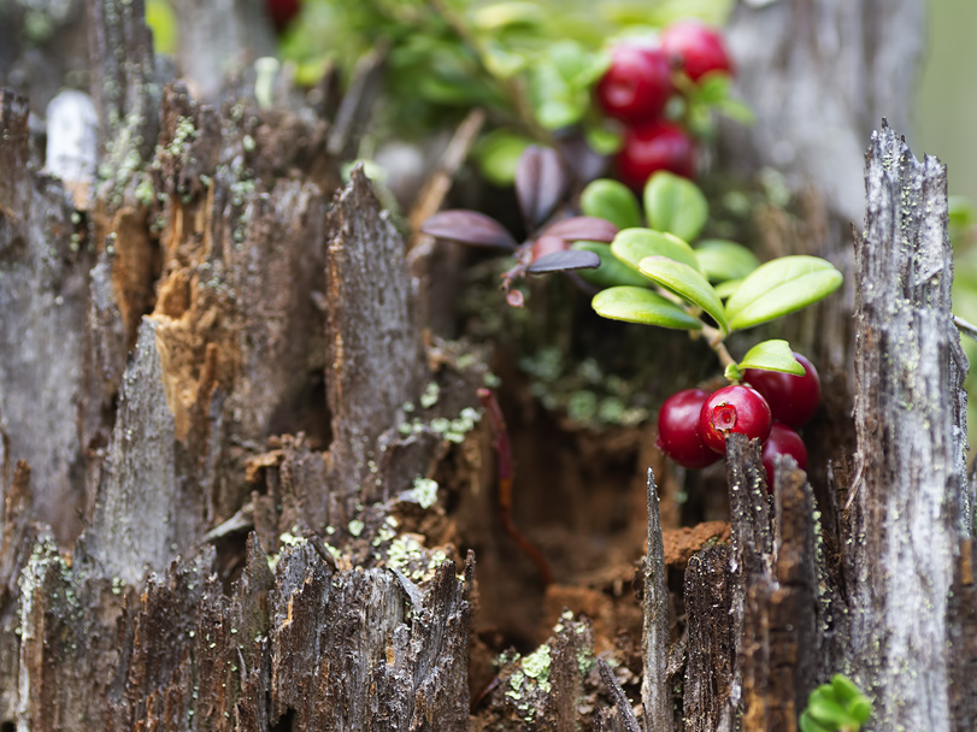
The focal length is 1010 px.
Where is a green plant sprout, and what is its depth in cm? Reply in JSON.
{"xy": [696, 273], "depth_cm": 12.1}
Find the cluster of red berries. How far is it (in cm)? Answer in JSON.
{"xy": [652, 96], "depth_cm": 16.4}
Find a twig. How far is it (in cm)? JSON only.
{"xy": [507, 485], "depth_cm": 14.2}
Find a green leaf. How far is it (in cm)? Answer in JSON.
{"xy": [781, 289], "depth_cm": 12.3}
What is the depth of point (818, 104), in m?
0.20
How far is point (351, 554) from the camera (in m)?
0.13
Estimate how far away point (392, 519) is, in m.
0.13
